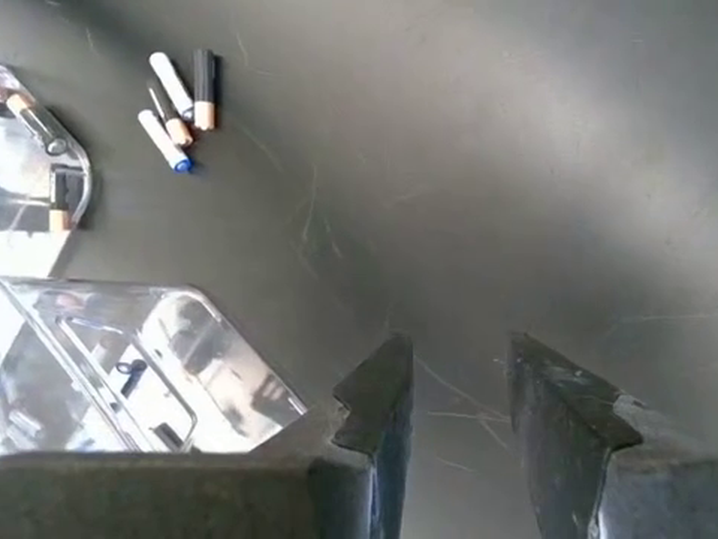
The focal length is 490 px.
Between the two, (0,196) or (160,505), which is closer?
(160,505)

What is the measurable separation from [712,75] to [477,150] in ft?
0.320

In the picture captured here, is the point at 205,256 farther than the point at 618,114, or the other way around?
the point at 205,256

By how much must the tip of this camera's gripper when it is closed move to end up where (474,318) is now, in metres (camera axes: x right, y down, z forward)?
(0.034, 0.004, 0.120)

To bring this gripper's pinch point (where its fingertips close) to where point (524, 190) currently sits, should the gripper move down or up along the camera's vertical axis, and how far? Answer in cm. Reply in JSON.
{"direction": "up", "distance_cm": 5.4}

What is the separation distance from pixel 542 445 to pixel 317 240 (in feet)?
0.650

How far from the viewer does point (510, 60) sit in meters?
0.213

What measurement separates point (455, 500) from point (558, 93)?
19.9 cm

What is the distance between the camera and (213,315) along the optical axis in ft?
0.984

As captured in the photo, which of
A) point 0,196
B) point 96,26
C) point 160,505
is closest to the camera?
point 160,505

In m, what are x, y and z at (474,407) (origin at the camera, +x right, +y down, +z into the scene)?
(0.056, 0.067, 0.230)

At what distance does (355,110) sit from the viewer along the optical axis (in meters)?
0.250

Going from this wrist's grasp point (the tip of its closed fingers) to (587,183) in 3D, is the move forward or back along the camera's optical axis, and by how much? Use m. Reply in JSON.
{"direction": "forward", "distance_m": 0.093}

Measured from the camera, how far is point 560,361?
86 millimetres

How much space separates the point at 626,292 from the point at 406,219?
0.106 m

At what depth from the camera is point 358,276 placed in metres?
0.255

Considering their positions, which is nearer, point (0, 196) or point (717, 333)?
point (717, 333)

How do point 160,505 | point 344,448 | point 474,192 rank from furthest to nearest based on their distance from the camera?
point 474,192 > point 344,448 > point 160,505

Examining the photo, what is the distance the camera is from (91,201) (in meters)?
0.344

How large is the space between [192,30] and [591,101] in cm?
23.2

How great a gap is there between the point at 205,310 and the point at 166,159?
0.096 meters

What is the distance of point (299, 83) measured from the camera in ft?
0.869

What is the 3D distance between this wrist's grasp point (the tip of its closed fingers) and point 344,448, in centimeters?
5.4

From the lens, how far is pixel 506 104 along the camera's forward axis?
0.704 ft

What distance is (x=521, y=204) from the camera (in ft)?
0.702

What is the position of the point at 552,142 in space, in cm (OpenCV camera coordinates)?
(8.5, -5.6, 20.6)

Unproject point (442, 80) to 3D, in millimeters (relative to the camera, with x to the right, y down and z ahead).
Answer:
(40, -90, 228)
